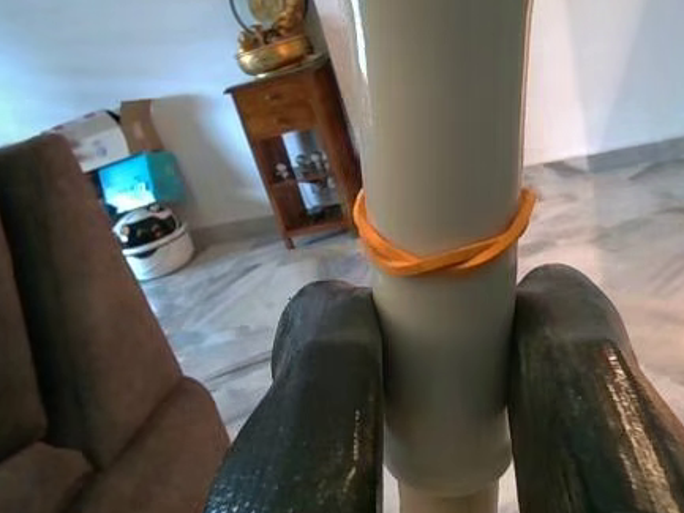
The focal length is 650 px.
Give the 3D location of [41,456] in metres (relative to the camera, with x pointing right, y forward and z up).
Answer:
(-0.338, 0.752, -0.227)

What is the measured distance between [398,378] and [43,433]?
2.589ft

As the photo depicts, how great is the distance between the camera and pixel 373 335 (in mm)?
84

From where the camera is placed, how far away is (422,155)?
7.3 cm

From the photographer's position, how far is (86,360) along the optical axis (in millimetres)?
793

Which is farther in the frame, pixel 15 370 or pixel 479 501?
pixel 15 370

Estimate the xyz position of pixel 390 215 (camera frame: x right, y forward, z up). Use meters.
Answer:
(0.006, 0.078, 0.005)

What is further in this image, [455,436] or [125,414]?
[125,414]

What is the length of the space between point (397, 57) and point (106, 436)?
31.99 inches

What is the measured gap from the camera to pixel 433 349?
0.280 ft

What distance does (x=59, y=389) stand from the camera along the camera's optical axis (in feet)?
2.557

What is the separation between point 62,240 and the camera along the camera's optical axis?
2.616 ft

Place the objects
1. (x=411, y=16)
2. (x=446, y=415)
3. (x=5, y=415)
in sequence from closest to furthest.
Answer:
(x=411, y=16), (x=446, y=415), (x=5, y=415)

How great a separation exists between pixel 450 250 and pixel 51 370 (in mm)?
796

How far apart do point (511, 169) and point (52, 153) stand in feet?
2.728

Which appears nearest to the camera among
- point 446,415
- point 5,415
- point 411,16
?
point 411,16

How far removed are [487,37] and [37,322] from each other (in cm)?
80.8

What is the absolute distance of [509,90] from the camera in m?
0.072

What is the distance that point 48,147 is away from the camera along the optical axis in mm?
814

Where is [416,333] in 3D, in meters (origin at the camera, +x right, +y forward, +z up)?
(0.010, 0.085, -0.010)

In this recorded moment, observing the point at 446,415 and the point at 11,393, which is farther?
the point at 11,393

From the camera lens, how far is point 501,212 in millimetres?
78
